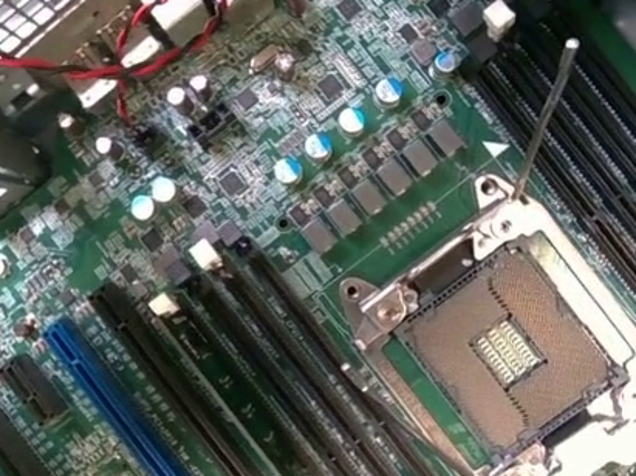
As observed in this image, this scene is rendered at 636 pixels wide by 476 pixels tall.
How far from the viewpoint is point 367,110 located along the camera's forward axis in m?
0.208

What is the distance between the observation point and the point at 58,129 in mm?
208

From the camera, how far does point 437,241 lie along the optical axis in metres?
0.208

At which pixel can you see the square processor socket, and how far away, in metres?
[506, 348], 0.206 metres

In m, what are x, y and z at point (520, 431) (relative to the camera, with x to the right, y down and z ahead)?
(0.067, 0.065, 0.204)

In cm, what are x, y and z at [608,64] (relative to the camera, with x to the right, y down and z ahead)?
(9.3, -5.6, 20.5)

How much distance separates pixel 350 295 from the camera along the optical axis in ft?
0.684

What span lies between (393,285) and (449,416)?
4.9 centimetres

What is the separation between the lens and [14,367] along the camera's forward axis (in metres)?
0.196

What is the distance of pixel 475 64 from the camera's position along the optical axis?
19.5 cm

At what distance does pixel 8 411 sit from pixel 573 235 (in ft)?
0.672

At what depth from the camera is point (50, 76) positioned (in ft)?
0.629

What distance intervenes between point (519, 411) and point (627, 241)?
0.216ft

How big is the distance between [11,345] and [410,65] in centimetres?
16.9

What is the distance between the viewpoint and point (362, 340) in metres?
0.202
